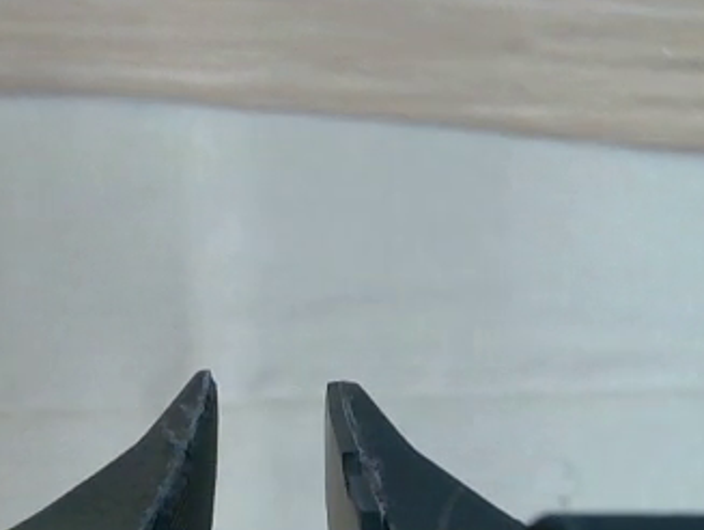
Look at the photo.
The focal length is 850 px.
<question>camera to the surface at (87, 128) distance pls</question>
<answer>It's 28.7 cm away.</answer>
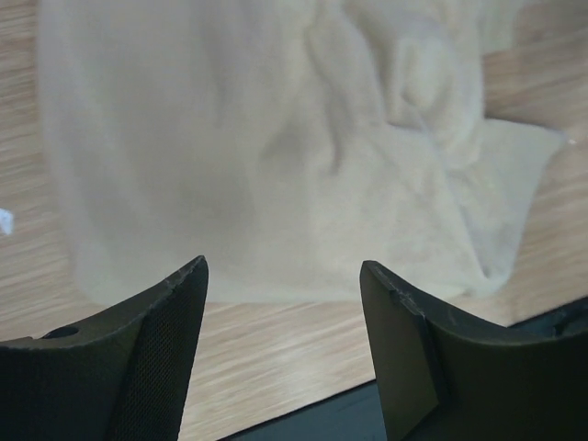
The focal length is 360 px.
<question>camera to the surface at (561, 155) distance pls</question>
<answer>It's 28.7 cm away.</answer>
